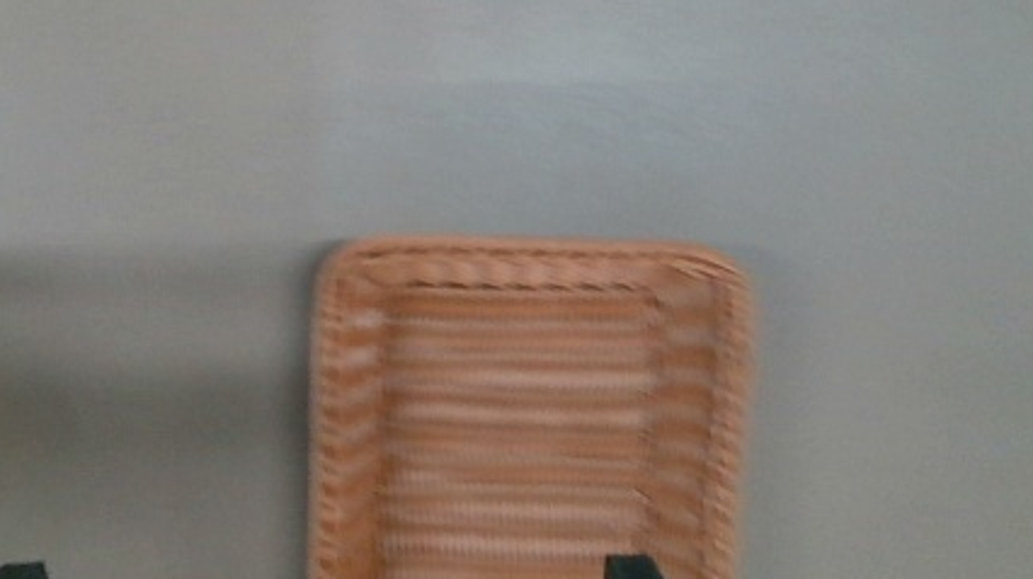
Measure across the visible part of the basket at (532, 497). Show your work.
Real size ~ 24.3 cm
Opposite edges: (309, 518), (736, 528)
Apparent size = sqrt((736 - 309)**2 + (528 - 518)**2) = 427 px
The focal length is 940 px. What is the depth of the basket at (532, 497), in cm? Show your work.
Depth = focal length * real size / apparent size = 940 * 24.3 / 427 = 53.5 cm
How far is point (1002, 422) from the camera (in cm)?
58.4
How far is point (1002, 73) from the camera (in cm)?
56.6
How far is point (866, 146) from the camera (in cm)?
57.2
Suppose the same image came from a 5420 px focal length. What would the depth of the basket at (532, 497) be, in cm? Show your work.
Depth = focal length * real size / apparent size = 5420 * 24.3 / 427 = 308.4 cm
